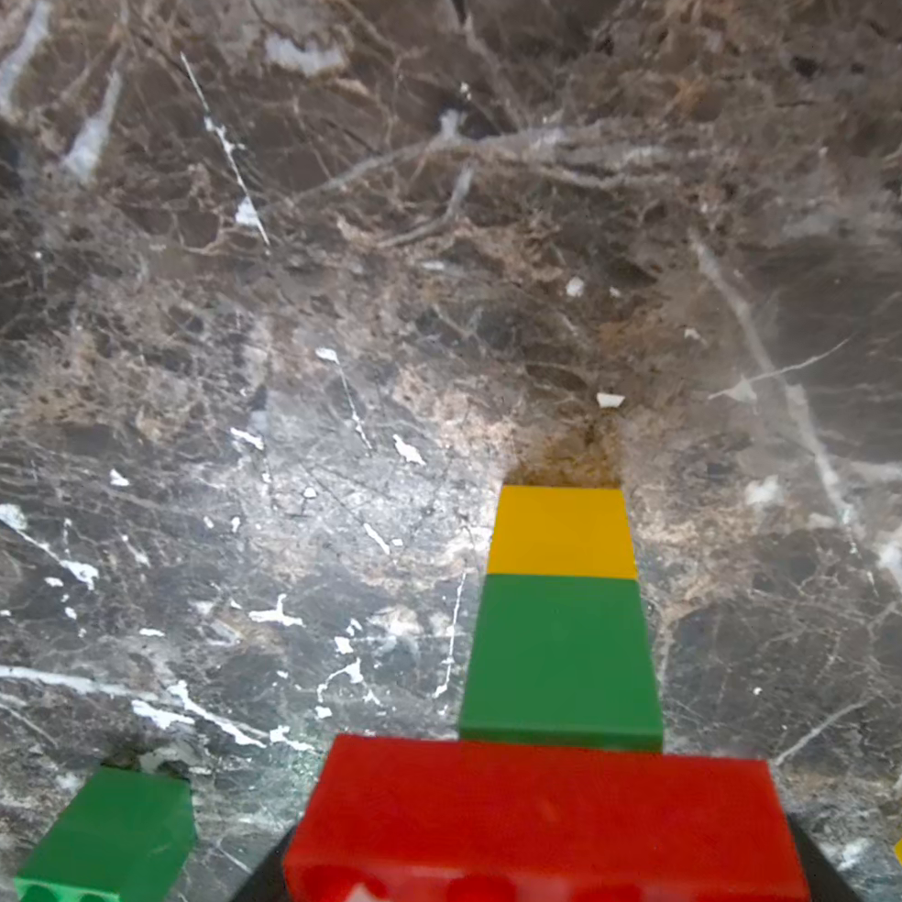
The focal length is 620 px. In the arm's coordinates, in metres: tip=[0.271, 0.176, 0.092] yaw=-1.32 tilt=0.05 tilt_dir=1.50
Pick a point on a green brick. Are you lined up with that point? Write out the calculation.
Green brick: at (560, 671)
Going straight down, the gripper lands at: (547, 853)
Error right in the picture ~ 0.002 m
Error up in the picture ~ 0.018 m
Picture right, in the arm's axes = (cos(yaw), sin(yaw)) = (cos(-1.32), sin(-1.32)) = (0.248, -0.969)
Picture up, in the arm's axes = (-sin(yaw), cos(yaw)) = (0.969, 0.248)
Move = error right * picture right + error up * picture up = 0.002 * (0.248, -0.969) + 0.018 * (0.969, 0.248) = (0.018, 0.003) m
New position = tip + move = (0.271, 0.176) + (0.018, 0.003) = (0.289, 0.179) m
Length of the move = sqrt(0.018**2 + 0.003**2) = 0.018 m
Lined up (within 0.02 m)? 0.018 < 0.02, so yes
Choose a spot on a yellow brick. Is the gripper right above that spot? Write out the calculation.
Yellow brick: at (560, 533)
Going straight down, the gripper lands at: (547, 853)
Error right in the picture ~ 0.000 m
Error up in the picture ~ 0.021 m
Picture right, in the arm's axes = (cos(yaw), sin(yaw)) = (cos(-1.32), sin(-1.32)) = (0.248, -0.969)
Picture up, in the arm's axes = (-sin(yaw), cos(yaw)) = (0.969, 0.248)
Move = error right * picture right + error up * picture up = 0.000 * (0.248, -0.969) + 0.021 * (0.969, 0.248) = (0.020, 0.005) m
New position = tip + move = (0.271, 0.176) + (0.020, 0.005) = (0.291, 0.181) m
Length of the move = sqrt(0.020**2 + 0.005**2) = 0.021 m
Lined up (within 0.02 m)? 0.021 >= 0.02, so no
